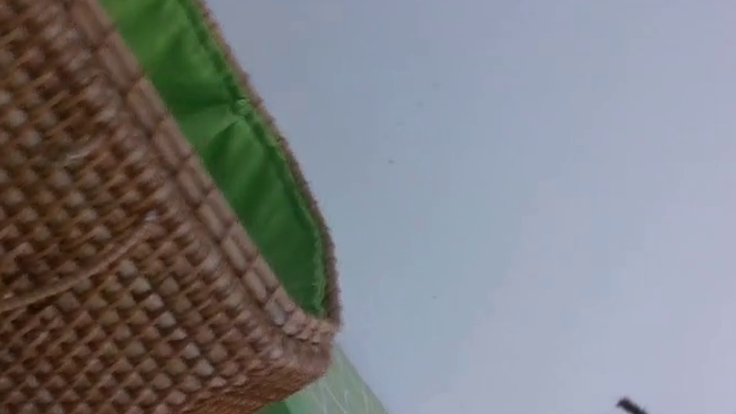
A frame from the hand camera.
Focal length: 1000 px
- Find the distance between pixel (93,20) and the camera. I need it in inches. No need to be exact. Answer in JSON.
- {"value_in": 11}
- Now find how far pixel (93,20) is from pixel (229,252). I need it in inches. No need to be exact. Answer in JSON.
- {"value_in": 3}
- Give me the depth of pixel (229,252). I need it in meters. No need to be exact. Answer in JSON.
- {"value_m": 0.31}
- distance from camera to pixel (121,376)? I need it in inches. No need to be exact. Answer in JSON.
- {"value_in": 12}
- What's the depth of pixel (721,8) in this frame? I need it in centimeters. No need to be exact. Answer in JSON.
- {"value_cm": 79}
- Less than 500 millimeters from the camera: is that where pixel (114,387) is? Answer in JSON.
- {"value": true}
